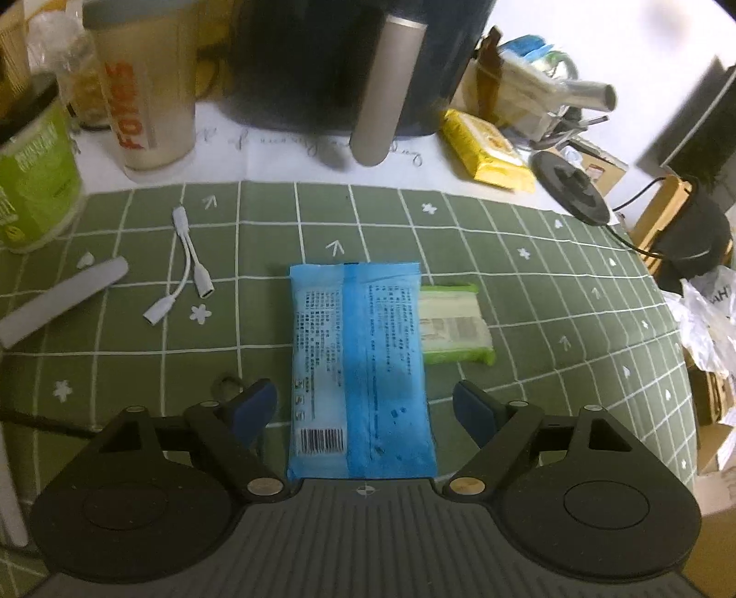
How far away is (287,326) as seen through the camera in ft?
0.684

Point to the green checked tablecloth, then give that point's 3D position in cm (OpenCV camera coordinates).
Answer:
(137,331), at (-14.0, 1.6, 17.7)

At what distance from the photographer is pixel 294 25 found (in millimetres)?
202

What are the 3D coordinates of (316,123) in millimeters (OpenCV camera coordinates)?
(-47, -178, 296)

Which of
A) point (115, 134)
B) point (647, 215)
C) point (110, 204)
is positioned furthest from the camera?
point (647, 215)

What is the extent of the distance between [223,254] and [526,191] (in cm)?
32.8

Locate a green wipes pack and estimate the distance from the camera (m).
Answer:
(456, 324), 0.221 m

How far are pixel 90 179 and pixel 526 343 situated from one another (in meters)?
0.408

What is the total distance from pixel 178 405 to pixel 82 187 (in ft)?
0.695

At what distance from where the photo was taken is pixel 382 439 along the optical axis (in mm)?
170

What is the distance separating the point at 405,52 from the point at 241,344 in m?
0.228

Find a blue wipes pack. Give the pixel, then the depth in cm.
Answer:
(361,363), 18.1 cm

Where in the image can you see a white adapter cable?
(202, 281)

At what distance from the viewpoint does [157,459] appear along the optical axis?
6.2cm

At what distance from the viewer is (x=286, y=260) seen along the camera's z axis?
0.233 metres

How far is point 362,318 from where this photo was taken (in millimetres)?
189

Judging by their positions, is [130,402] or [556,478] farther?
[130,402]

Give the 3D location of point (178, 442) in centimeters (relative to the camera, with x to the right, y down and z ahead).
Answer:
(-5.1, 3.8, 7.8)

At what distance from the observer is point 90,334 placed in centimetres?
16.5

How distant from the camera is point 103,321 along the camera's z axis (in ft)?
0.563

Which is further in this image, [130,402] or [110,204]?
[110,204]
